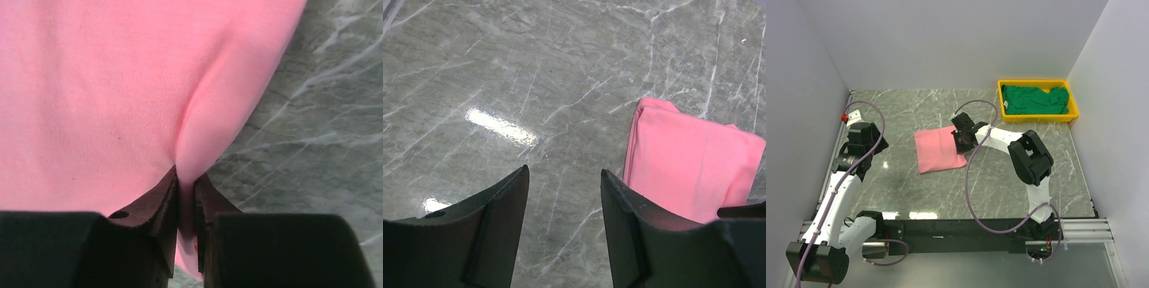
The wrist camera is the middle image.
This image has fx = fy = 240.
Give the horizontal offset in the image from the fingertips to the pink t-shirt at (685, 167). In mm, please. right by 184 mm
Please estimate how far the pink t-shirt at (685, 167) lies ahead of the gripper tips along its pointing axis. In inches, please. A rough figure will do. 5 in
